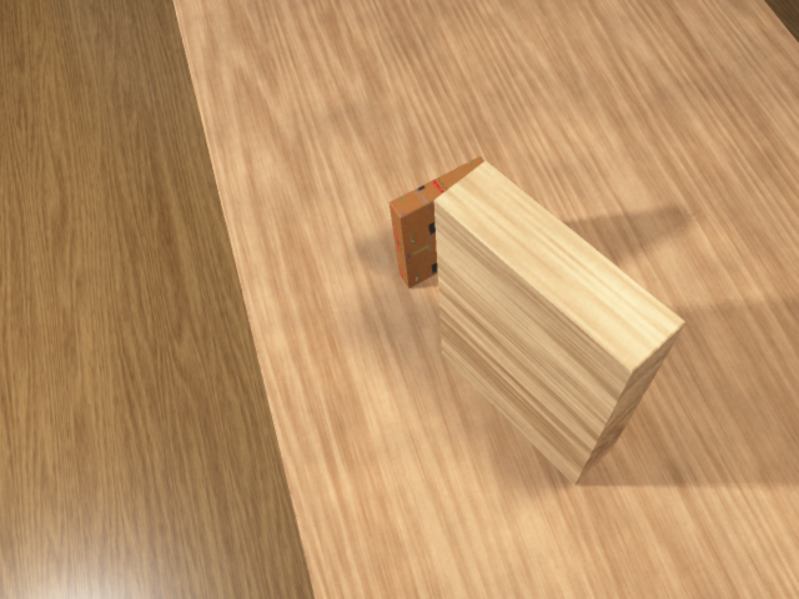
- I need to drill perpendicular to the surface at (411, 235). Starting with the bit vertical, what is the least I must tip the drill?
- 90°.
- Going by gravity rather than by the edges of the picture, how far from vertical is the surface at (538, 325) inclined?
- 0°.
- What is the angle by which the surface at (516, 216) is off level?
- 0°.
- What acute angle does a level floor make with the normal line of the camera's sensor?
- 61°.
